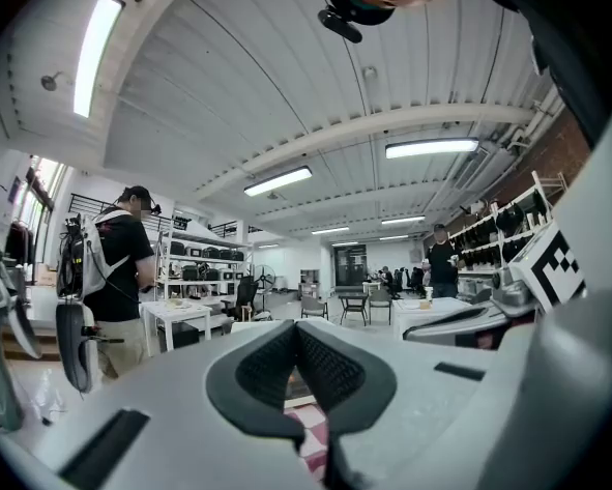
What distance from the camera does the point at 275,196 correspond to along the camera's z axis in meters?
2.651

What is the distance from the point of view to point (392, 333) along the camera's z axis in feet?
8.293

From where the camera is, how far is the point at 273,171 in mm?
2448

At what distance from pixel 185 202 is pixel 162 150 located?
1.222m

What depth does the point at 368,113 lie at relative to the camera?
1.410 m

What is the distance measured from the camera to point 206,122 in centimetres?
131.6

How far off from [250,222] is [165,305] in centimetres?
309.5

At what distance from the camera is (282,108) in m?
1.337

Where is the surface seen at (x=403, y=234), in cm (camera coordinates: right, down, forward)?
(334.1, -35.4, 491.3)

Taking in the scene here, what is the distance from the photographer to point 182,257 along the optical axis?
6.896ft

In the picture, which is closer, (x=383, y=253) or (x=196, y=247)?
(x=196, y=247)

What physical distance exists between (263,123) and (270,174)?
41.26 inches

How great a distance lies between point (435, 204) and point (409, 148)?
3.132 meters

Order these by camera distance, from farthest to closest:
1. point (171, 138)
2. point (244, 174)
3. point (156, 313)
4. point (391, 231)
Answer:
point (391, 231)
point (244, 174)
point (171, 138)
point (156, 313)

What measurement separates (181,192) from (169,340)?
8.751 feet

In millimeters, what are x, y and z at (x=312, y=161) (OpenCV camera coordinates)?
(111, -1316, 2270)

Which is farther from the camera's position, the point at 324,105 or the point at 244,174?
the point at 244,174

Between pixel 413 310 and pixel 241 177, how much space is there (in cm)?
288.9

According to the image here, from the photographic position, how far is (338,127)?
157.3cm

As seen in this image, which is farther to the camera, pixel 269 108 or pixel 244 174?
pixel 244 174

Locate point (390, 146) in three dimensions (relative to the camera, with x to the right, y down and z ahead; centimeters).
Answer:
(98.4, -111.7, 150.1)

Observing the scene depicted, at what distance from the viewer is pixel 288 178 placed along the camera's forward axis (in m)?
2.101

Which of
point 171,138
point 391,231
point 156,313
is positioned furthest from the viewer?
point 391,231
